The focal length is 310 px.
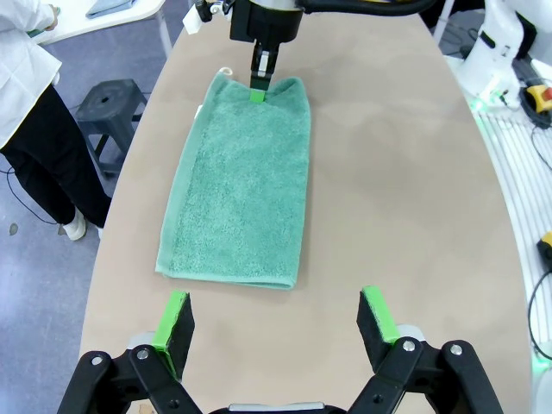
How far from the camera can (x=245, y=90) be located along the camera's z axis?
1.619ft

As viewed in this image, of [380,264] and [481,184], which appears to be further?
[481,184]

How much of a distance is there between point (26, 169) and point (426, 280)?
4.147 feet

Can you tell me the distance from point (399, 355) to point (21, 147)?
3.340ft

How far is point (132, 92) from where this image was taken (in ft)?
4.01

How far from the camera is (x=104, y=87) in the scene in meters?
1.25

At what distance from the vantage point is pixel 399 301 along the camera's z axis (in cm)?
34.2

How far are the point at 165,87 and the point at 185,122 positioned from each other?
112 millimetres

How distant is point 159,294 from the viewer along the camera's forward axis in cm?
35.0

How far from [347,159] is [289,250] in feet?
0.53

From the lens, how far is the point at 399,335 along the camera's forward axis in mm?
98

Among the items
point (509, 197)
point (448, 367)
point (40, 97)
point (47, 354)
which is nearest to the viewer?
point (448, 367)

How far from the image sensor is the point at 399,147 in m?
0.45

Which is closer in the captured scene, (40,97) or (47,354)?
(40,97)

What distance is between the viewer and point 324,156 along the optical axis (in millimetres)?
439

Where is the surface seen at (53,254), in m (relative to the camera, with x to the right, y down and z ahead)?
(-1.134, 0.210, 1.312)

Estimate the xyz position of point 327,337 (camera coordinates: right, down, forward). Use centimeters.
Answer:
(5.8, 13.9, 32.6)

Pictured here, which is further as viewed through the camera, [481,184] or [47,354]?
[47,354]

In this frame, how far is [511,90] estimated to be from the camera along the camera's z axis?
64.4cm

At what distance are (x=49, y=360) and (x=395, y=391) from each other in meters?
1.61

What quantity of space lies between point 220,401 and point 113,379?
0.862ft

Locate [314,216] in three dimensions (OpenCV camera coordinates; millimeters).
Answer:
(50, 5, 396)

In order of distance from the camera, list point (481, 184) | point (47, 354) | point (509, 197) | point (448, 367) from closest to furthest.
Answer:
point (448, 367)
point (481, 184)
point (509, 197)
point (47, 354)
